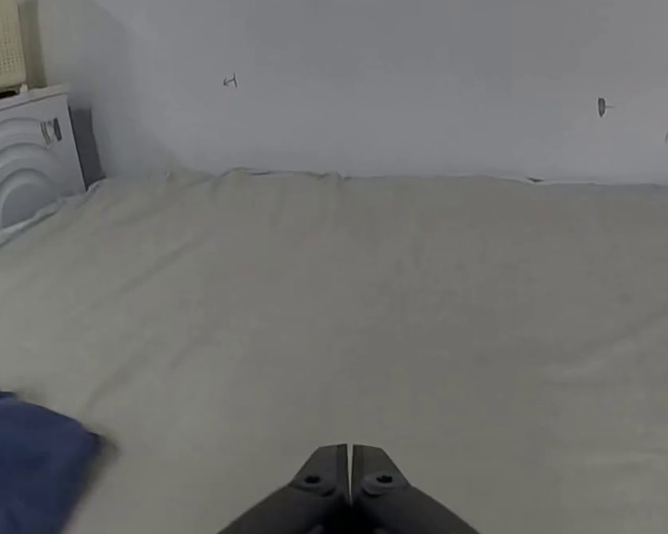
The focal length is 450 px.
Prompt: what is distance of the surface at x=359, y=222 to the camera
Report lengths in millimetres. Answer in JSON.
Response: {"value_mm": 779}

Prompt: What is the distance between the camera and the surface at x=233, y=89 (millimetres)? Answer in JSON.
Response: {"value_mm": 1216}

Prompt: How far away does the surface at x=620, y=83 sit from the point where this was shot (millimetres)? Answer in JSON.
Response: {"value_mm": 858}

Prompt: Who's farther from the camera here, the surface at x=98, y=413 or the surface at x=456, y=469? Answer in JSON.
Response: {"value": "surface at x=98, y=413"}

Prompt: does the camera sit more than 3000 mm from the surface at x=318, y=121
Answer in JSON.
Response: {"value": false}

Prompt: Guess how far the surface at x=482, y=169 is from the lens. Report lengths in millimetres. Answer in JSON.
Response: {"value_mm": 1074}

